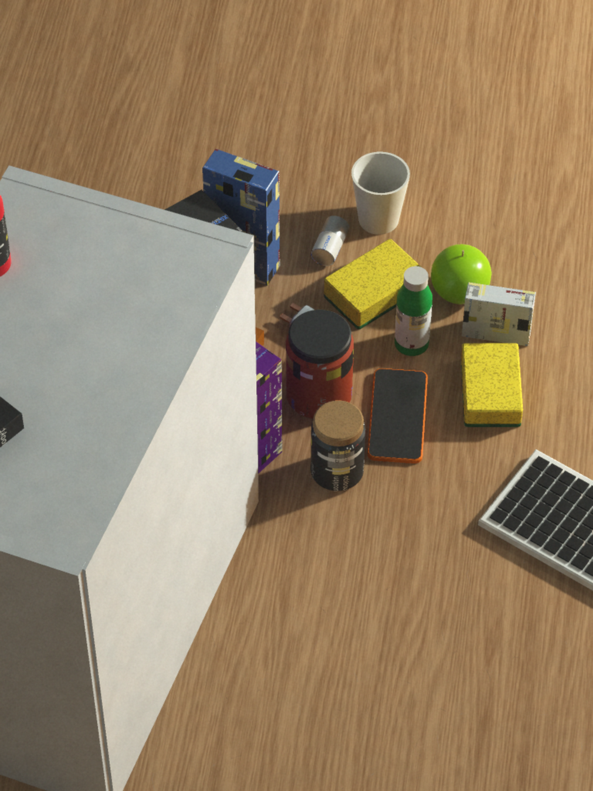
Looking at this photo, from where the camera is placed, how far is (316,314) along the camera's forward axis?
9.494ft

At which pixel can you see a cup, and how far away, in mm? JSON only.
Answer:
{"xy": [380, 191], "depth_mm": 3151}

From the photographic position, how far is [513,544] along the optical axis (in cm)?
283.8

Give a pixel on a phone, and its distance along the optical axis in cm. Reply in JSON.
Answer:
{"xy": [398, 415], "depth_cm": 294.7}

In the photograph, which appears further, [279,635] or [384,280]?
[384,280]

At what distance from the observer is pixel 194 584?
105.64 inches

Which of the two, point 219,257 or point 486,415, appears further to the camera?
point 486,415

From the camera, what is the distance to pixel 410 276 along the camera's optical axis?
2923 millimetres

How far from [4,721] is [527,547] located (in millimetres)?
674

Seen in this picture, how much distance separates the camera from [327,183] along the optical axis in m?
3.196

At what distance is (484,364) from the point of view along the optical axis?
9.727ft

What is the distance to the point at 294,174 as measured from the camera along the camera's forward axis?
3205mm

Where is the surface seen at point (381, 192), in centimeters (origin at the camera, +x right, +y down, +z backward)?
(11.4, -27.0, -315.3)

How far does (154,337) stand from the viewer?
2.420m

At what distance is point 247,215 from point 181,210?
9.1 cm

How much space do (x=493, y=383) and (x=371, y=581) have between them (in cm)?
31.4

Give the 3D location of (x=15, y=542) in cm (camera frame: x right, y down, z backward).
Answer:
(-27.0, 14.1, -226.6)

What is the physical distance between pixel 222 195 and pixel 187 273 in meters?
0.530

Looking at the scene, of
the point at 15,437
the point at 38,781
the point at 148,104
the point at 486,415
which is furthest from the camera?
the point at 148,104
